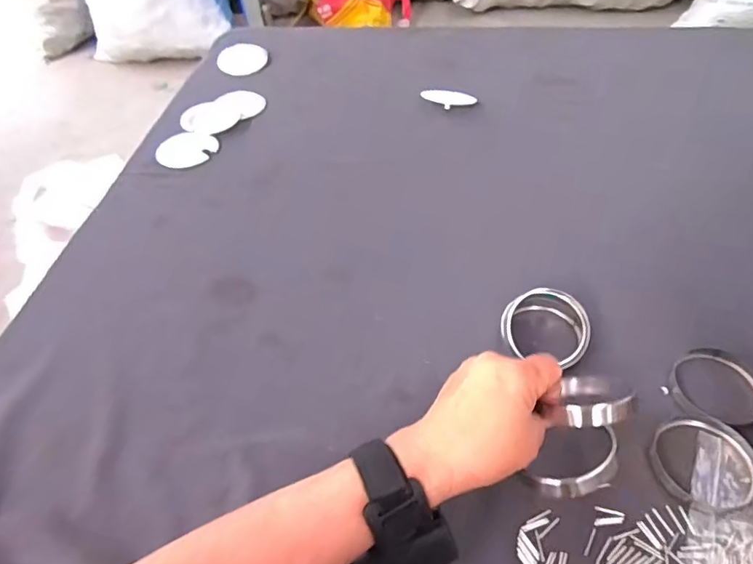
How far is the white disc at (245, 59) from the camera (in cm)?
86.5
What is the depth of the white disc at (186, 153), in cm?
68.1
